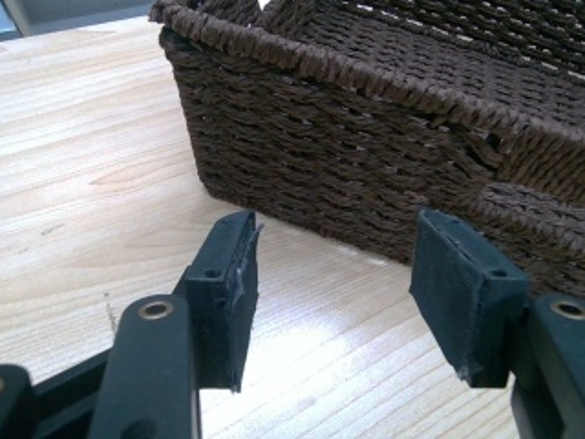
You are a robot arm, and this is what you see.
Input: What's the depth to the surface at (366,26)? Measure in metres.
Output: ~0.360 m
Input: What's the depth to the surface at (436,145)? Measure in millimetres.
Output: ~178 mm
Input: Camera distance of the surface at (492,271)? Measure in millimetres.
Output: ~73 mm
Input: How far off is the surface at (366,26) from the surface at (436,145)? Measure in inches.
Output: ~9.1 in
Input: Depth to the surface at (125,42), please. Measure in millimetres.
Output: ~339 mm
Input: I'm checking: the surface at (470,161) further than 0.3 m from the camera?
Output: no
